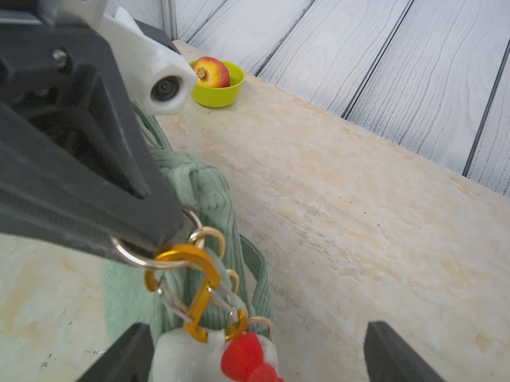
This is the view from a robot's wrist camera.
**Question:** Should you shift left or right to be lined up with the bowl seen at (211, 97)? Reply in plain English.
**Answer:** In the photo, the bowl seen at (211, 97) is found to the left of the gripper.

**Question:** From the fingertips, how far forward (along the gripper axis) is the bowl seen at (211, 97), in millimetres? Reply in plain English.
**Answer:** Counting only the direction the gripper points, the bowl seen at (211, 97) is ahead of the jaw tips by 391 millimetres.

